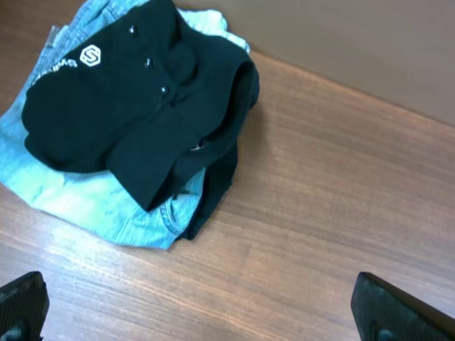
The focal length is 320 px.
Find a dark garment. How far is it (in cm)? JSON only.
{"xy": [135, 112], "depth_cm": 33.9}
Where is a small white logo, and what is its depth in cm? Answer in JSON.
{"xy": [90, 54], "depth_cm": 35.5}
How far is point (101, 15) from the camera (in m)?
0.406
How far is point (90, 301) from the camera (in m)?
0.361
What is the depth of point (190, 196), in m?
0.353
